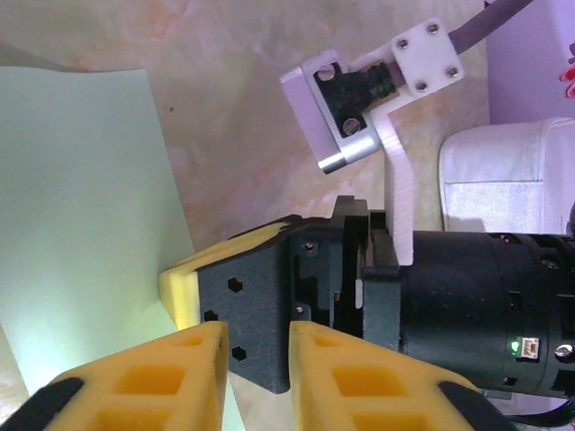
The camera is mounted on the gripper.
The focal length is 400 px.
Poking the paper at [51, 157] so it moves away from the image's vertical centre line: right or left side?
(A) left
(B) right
B
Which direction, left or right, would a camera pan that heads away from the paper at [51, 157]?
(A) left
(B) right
B
